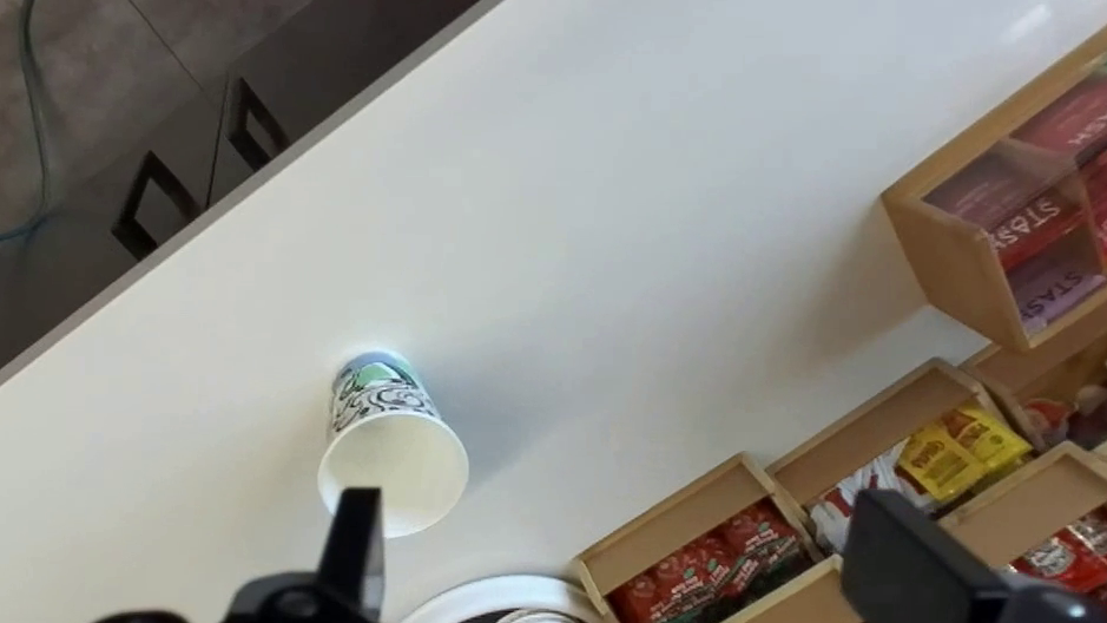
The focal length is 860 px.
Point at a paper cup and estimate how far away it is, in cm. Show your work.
Location: (393, 453)
Endpoints: (320, 489), (437, 412)
Apparent size = √((437 - 320)² + (489 - 412)²) = 140 px
Actual size ≈ 8.2 cm
Distance from the camera = focal length · actual size / apparent size = 860 · 8.2 / 140 = 50.4 cm
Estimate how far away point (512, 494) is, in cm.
66.8
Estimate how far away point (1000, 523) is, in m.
0.579
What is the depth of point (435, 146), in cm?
52.3
